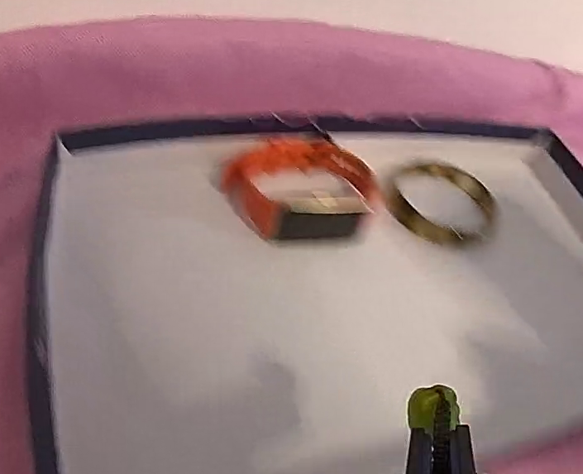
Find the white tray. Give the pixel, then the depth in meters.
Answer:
(47, 276), 0.185 meters

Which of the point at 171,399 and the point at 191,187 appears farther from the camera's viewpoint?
the point at 191,187

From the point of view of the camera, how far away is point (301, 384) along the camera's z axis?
0.606ft

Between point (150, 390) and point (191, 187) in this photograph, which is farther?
point (191, 187)

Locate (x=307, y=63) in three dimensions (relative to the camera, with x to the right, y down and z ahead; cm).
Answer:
(0.5, -11.1, 31.6)

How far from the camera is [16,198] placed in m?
0.236

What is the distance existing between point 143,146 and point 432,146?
161 mm

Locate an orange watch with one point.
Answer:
[299,193]

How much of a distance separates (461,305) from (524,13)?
253 millimetres

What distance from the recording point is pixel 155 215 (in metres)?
0.231

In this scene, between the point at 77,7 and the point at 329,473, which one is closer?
the point at 329,473

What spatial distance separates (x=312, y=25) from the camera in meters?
0.315

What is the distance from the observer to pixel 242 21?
0.302 metres

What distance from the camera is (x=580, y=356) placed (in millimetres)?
213

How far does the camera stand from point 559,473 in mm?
169

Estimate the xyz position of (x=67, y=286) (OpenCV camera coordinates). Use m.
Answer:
(-0.095, 0.017, 0.198)

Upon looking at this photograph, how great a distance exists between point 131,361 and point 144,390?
0.043 feet

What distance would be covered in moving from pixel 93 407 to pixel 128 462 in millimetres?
24

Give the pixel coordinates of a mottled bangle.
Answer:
(444, 198)

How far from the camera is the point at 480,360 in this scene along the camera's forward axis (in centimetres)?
20.3
